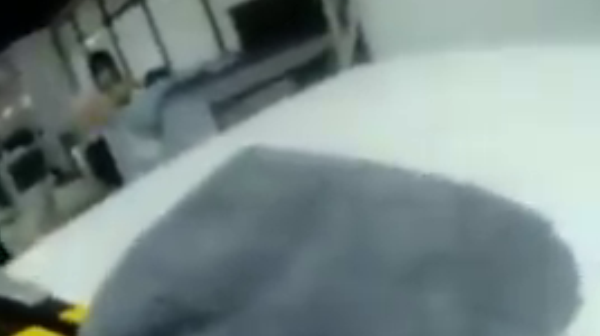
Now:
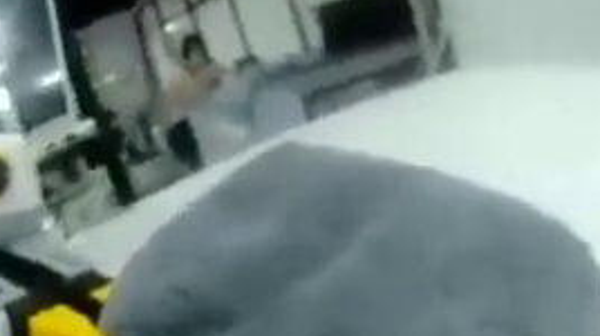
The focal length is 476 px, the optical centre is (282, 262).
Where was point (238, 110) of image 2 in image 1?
[147, 125]
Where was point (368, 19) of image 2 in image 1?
[282, 15]
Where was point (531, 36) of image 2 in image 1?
[448, 21]
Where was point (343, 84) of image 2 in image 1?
[255, 87]
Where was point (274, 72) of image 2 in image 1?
[185, 82]
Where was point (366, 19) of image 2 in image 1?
[280, 16]
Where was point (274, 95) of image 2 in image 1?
[183, 106]
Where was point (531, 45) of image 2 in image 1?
[449, 30]
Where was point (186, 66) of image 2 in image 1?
[97, 83]
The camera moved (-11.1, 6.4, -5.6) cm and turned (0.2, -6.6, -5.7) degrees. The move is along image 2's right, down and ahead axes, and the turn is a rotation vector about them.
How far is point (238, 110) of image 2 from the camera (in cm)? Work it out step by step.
Match in image 1: (147, 125)
Lens distortion: too large to triangulate
Depth by eye ≈ 239.9 cm
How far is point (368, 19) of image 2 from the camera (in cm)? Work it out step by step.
Match in image 1: (282, 15)
Lens distortion: too large to triangulate
Depth by eye ≈ 354.6 cm
